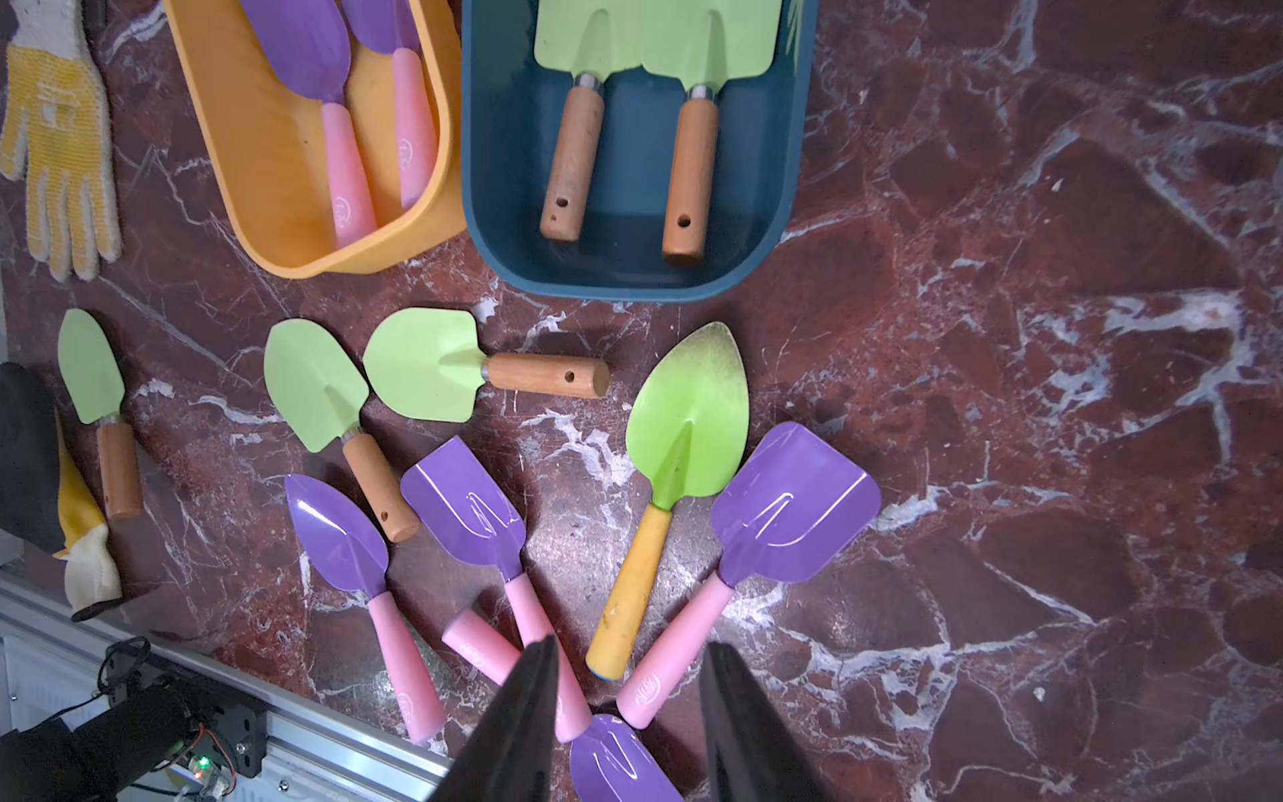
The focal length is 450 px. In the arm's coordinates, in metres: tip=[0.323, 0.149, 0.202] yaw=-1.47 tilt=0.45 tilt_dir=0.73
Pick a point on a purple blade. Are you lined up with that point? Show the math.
Purple blade: at (799, 499)
Where the gripper would land: (714, 461)
Error right in the picture ≈ 0.049 m
Error up in the picture ≈ -0.015 m
Picture right, in the arm's axes = (cos(yaw), sin(yaw)) = (cos(-1.47), sin(-1.47)) = (0.101, -0.995)
Picture up, in the arm's axes = (-sin(yaw), cos(yaw)) = (0.995, 0.101)
Move = error right × picture right + error up × picture up = 0.049 × (0.101, -0.995) + (-0.015) × (0.995, 0.101) = (-0.010, -0.050) m
New position = tip + move = (0.323, 0.149) + (-0.010, -0.050) = (0.313, 0.099) m
Length of the move = √((-0.010)² + (-0.050)²) = 0.051 m
Lined up (within 0.02 m)? 0.051 ≥ 0.02, so no
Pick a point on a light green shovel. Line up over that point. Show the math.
Light green shovel: at (688, 422)
Where the gripper would land: (714, 461)
Error right in the picture ≈ -0.017 m
Error up in the picture ≈ 0.022 m
Picture right, in the arm's axes = (cos(yaw), sin(yaw)) = (cos(-1.47), sin(-1.47)) = (0.101, -0.995)
Picture up, in the arm's axes = (-sin(yaw), cos(yaw)) = (0.995, 0.101)
Move = error right × picture right + error up × picture up = -0.017 × (0.101, -0.995) + 0.022 × (0.995, 0.101) = (0.020, 0.019) m
New position = tip + move = (0.323, 0.149) + (0.020, 0.019) = (0.343, 0.168) m
Length of the move = √(0.020² + 0.019²) = 0.028 m
Lined up already (within 0.02 m)? 0.028 ≥ 0.02, so no
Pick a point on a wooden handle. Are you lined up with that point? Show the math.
Wooden handle: at (577, 377)
Where the gripper would land: (714, 461)
Error right in the picture ≈ -0.079 m
Error up in the picture ≈ 0.048 m
Picture right, in the arm's axes = (cos(yaw), sin(yaw)) = (cos(-1.47), sin(-1.47)) = (0.101, -0.995)
Picture up, in the arm's axes = (-sin(yaw), cos(yaw)) = (0.995, 0.101)
Move = error right × picture right + error up × picture up = -0.079 × (0.101, -0.995) + 0.048 × (0.995, 0.101) = (0.040, 0.083) m
New position = tip + move = (0.323, 0.149) + (0.040, 0.083) = (0.363, 0.232) m
Length of the move = √(0.040² + 0.083²) = 0.092 m
Lined up (within 0.02 m)? 0.092 ≥ 0.02, so no
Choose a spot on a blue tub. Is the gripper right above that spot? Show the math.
Blue tub: at (612, 265)
Where the gripper would land: (714, 461)
Error right in the picture ≈ -0.066 m
Error up in the picture ≈ 0.111 m
Picture right, in the arm's axes = (cos(yaw), sin(yaw)) = (cos(-1.47), sin(-1.47)) = (0.101, -0.995)
Picture up, in the arm's axes = (-sin(yaw), cos(yaw)) = (0.995, 0.101)
Move = error right × picture right + error up × picture up = -0.066 × (0.101, -0.995) + 0.111 × (0.995, 0.101) = (0.104, 0.077) m
New position = tip + move = (0.323, 0.149) + (0.104, 0.077) = (0.427, 0.226) m
Length of the move = √(0.104² + 0.077²) = 0.129 m
Lined up (within 0.02 m)? 0.129 ≥ 0.02, so no
